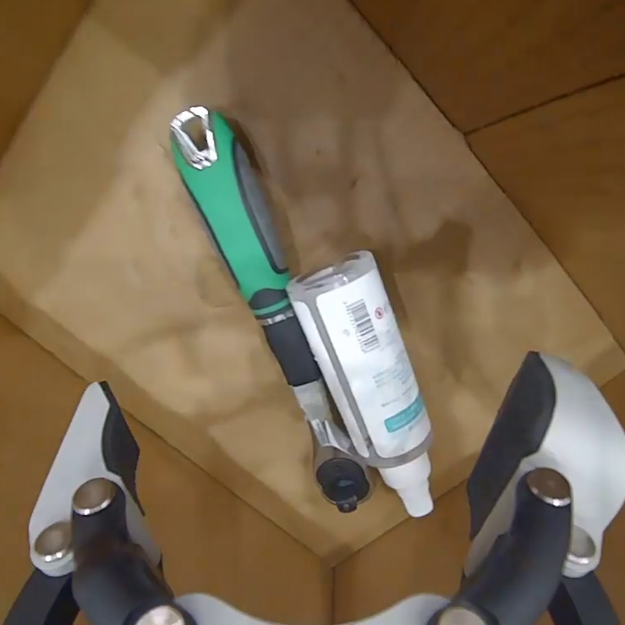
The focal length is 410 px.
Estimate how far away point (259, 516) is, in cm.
26.0
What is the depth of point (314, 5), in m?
0.160
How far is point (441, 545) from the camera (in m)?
0.227
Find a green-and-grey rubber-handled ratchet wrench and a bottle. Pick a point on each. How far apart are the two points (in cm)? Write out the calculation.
Green-and-grey rubber-handled ratchet wrench: at (221, 181), depth ≈ 17.2 cm
Bottle: at (341, 304), depth ≈ 16.7 cm
Gap in the image plane ≈ 7.4 cm
Depth gap = 17.2 - 16.7 = 0.5 cm
Distance = √(gap in the image plane² + depth gap²) = √(7.4² + 0.5²) = 7.4 cm
